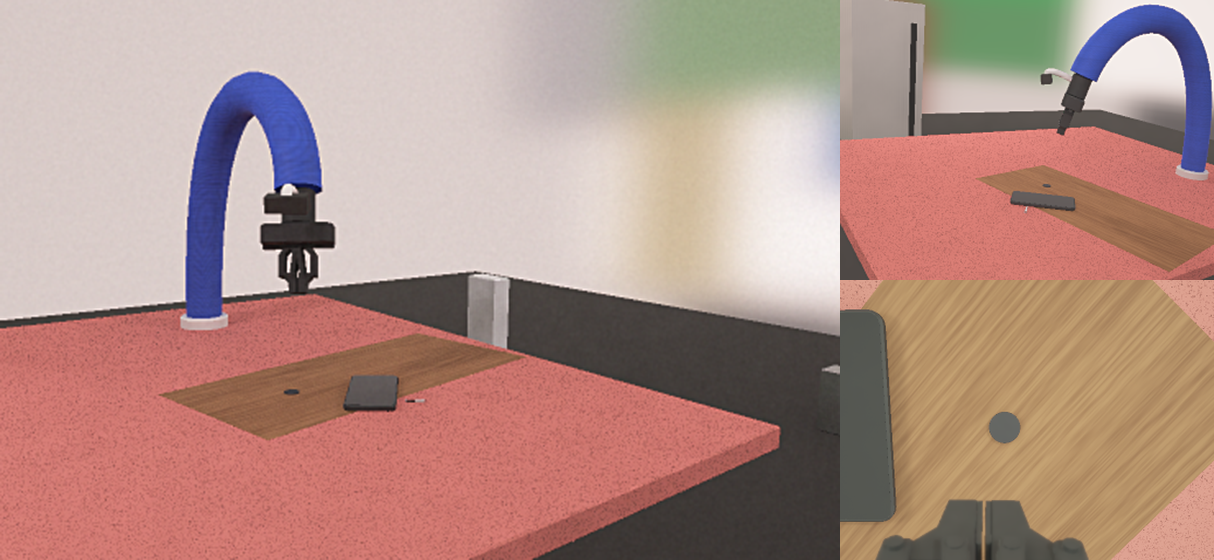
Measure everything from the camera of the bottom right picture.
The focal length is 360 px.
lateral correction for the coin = right
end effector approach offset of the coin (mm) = 135
